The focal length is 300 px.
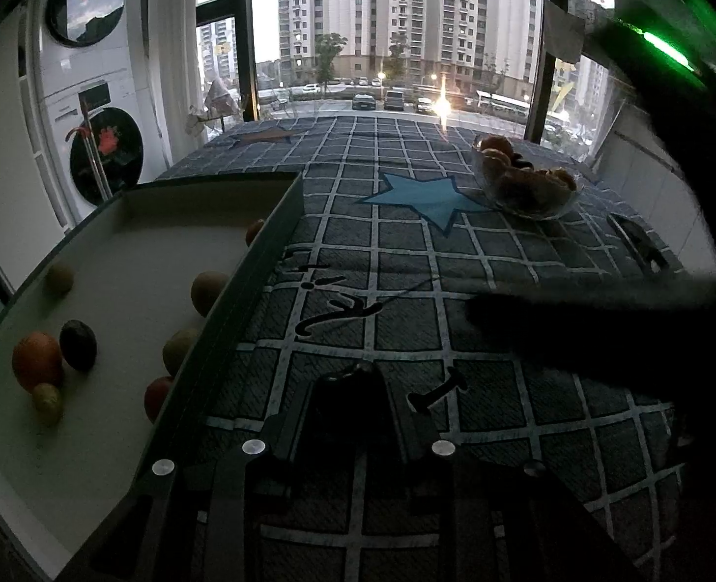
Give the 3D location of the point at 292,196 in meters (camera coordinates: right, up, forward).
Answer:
(-0.045, 0.067, 0.202)

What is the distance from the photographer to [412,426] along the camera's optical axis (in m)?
0.086

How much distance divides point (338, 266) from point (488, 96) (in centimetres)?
217.2

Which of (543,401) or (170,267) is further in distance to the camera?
(170,267)

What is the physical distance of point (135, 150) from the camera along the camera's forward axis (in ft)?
3.607

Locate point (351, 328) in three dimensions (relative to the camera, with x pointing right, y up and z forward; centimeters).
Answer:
(-0.3, -1.9, 15.2)

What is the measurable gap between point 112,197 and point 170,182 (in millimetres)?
74

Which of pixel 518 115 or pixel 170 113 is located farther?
pixel 518 115

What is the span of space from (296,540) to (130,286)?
190 millimetres

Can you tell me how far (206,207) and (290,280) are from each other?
5.19 inches

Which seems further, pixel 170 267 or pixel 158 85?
pixel 158 85

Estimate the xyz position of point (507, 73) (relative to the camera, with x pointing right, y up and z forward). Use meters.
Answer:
(1.000, 1.471, 1.460)

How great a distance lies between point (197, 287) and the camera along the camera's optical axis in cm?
14.0

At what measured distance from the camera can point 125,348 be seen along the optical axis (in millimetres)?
132

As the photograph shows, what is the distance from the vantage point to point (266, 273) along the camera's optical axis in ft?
0.563

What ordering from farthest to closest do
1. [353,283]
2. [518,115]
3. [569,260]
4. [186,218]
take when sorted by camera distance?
[518,115]
[186,218]
[569,260]
[353,283]

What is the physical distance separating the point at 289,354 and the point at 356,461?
0.059 m

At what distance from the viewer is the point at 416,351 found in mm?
144

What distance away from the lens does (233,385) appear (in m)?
0.124

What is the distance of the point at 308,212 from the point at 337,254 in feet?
0.214

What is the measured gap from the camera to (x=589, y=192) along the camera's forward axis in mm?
359

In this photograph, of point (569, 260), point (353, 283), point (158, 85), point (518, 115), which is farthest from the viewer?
point (518, 115)

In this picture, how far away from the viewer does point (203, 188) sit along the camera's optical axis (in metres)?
0.232
